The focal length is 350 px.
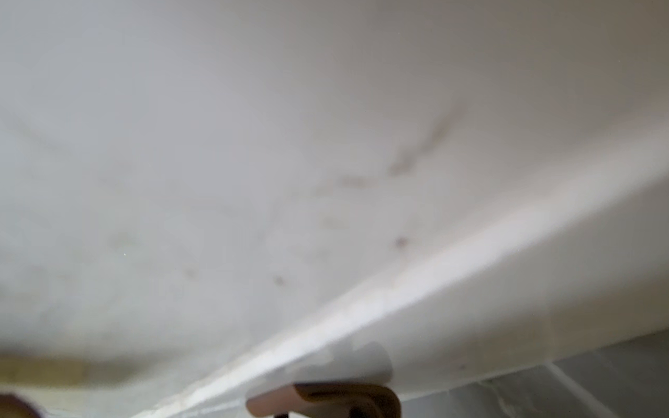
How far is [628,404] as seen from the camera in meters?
0.082

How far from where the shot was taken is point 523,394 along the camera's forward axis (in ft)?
0.314

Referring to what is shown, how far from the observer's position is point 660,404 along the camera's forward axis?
7.9cm

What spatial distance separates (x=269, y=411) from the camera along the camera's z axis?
91mm

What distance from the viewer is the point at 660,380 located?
8.0cm

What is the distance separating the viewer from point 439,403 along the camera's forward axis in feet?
0.358

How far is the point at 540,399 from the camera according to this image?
0.305ft
